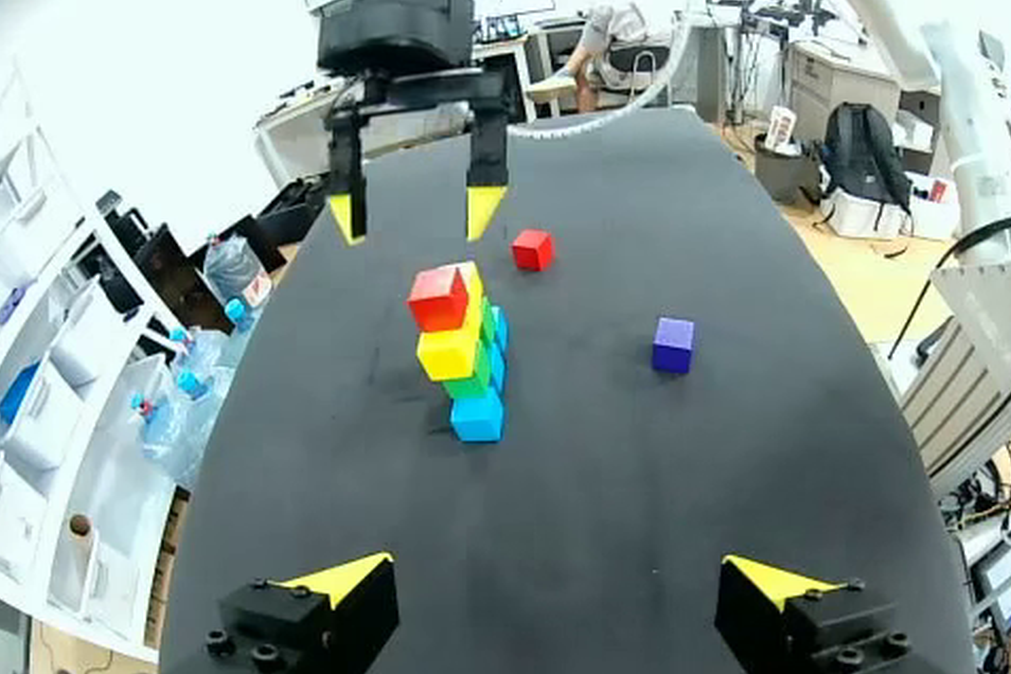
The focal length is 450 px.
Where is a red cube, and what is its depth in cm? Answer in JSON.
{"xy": [437, 299], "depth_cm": 26.7}
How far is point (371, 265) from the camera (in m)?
0.516
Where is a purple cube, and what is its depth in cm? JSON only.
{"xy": [672, 346], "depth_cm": 33.0}
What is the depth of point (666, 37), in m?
1.517
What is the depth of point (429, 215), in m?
0.568
